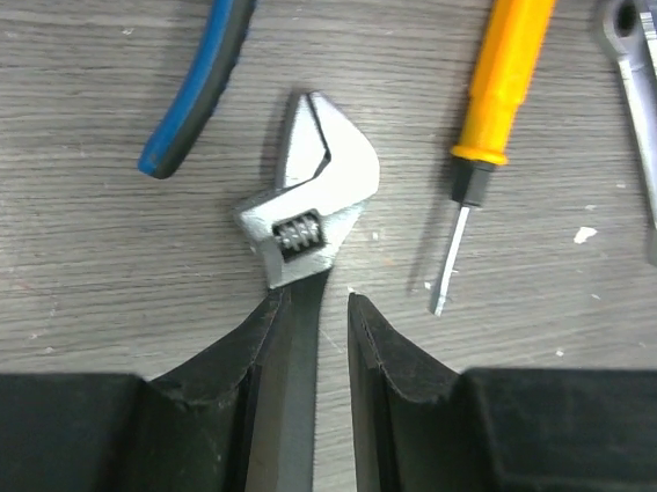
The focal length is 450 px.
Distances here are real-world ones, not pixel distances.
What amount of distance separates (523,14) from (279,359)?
13.4cm

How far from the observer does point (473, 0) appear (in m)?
0.156

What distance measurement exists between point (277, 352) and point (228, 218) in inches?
2.29

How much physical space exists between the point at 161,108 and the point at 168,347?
0.265 feet

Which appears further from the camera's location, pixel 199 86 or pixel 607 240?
pixel 607 240

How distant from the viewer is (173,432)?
4.4cm

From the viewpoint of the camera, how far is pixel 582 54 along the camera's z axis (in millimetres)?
178

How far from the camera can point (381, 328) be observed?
10.8 centimetres

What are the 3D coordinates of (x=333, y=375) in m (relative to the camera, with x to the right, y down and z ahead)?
(0.002, 0.053, 0.186)

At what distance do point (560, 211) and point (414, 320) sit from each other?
0.081 m

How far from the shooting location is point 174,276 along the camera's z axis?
151 mm

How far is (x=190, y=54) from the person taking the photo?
132 millimetres

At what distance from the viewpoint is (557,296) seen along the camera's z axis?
0.216m

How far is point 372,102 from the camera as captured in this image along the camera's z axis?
15.5 cm

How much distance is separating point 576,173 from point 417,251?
0.081 meters

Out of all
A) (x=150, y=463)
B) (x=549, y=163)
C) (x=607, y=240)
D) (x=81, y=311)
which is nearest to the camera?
(x=150, y=463)

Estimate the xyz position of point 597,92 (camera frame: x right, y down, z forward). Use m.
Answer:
(0.110, -0.063, 0.186)

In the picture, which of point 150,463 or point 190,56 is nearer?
point 150,463

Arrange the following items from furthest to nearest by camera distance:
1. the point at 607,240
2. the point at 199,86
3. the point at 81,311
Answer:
the point at 607,240 > the point at 81,311 > the point at 199,86

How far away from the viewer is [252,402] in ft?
0.236

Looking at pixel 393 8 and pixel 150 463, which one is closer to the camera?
pixel 150 463

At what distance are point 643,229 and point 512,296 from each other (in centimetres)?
7.8

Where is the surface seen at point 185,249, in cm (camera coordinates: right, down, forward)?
(-4.7, 0.1, 15.0)
